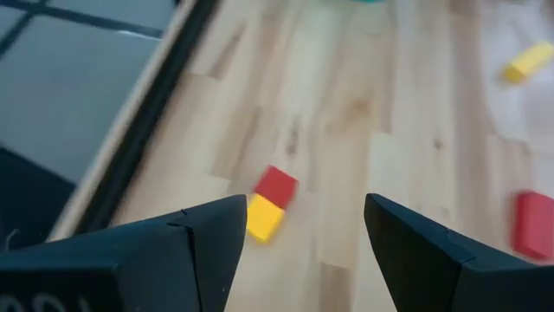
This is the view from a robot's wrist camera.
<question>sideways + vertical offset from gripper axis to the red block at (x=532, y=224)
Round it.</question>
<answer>Go 23 centimeters right and 9 centimeters down.</answer>
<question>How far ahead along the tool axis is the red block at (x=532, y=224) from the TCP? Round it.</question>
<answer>The red block at (x=532, y=224) is 13 centimeters ahead.</answer>
